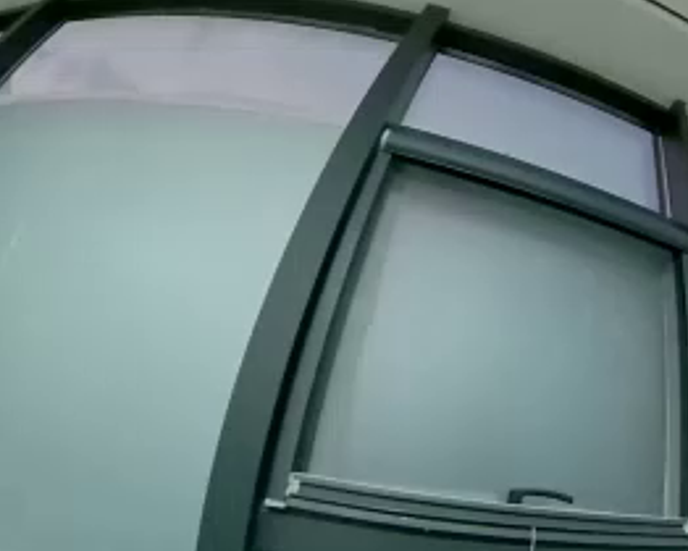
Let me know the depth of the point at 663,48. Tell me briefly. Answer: Roughly 1.083 meters.
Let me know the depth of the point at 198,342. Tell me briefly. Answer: Roughly 0.847 meters.
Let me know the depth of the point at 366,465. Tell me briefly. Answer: Roughly 0.688 meters.
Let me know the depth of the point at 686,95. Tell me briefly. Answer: Roughly 1.136 meters.
